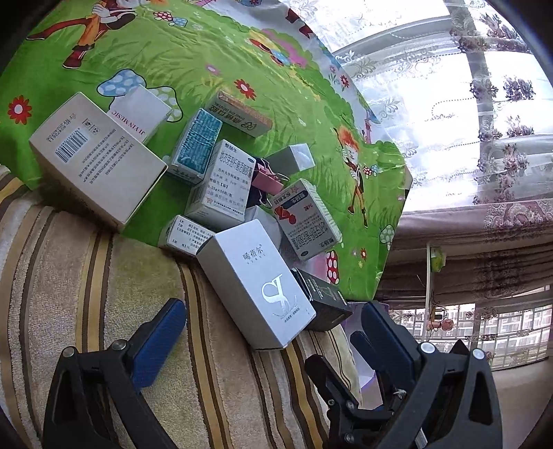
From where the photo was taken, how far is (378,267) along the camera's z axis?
50.4 cm

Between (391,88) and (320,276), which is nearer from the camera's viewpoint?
(320,276)

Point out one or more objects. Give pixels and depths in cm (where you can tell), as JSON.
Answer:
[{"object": "silver-white box", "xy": [256, 283], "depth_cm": 12.9}, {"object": "red-and-white medicine box", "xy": [308, 218], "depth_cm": 18.8}, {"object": "pink binder clip", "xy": [266, 180], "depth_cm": 19.4}, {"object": "barcode", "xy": [71, 145]}, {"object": "teal-patterned box", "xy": [197, 145], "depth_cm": 16.2}]

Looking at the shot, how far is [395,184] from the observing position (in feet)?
1.685

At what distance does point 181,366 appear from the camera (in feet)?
0.320

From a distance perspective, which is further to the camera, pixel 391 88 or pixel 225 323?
pixel 391 88

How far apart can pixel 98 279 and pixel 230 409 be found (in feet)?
0.356

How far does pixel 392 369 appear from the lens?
66 millimetres

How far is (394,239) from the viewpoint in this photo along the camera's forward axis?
3.813ft

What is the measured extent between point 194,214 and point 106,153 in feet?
0.285

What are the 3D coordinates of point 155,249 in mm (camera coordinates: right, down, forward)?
(-86, 8, 140)

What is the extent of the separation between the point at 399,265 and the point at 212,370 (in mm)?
1980

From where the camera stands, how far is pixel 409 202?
3.421ft

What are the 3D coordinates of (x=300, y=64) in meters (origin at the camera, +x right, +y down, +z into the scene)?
(0.067, -0.419, 0.381)

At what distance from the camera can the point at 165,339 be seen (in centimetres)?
8.1

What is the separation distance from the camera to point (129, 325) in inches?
3.43

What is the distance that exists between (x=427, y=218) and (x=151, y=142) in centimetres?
126.0

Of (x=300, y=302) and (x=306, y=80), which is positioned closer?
(x=300, y=302)
